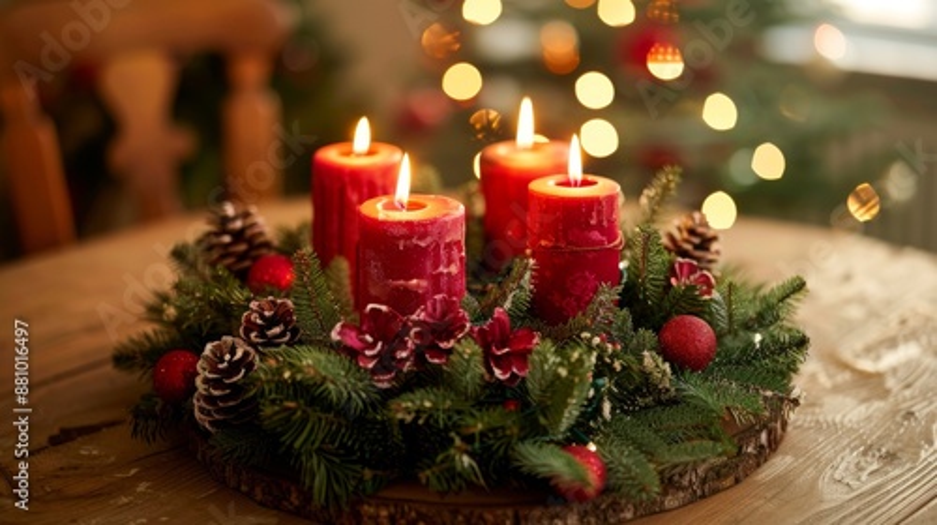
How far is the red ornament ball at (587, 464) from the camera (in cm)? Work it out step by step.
Opposite edges: (579, 444), (579, 502)
Real size: about 4.1 cm
Size in the image = 502 - 444 = 58 px
Focal length: about 1200 px
Distance from the camera = focal length * real size / size in the image = 1200 * 4.1 / 58 = 84.8 cm
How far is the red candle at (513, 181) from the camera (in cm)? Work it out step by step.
Opposite edges: (528, 97), (493, 270)
Real size: about 16.6 cm
Size in the image = sqrt((528 - 493)^2 + (270 - 97)^2) = 177 px
Distance from the camera = focal length * real size / size in the image = 1200 * 16.6 / 177 = 112.5 cm
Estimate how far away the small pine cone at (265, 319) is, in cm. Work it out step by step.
Opposite edges: (239, 327), (299, 327)
Real size: about 4.8 cm
Size in the image = 299 - 239 = 60 px
Distance from the camera = focal length * real size / size in the image = 1200 * 4.8 / 60 = 96.0 cm
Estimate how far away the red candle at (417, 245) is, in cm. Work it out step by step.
Opposite edges: (408, 155), (408, 315)
Real size: about 12.5 cm
Size in the image = 315 - 155 = 160 px
Distance from the camera = focal length * real size / size in the image = 1200 * 12.5 / 160 = 93.8 cm
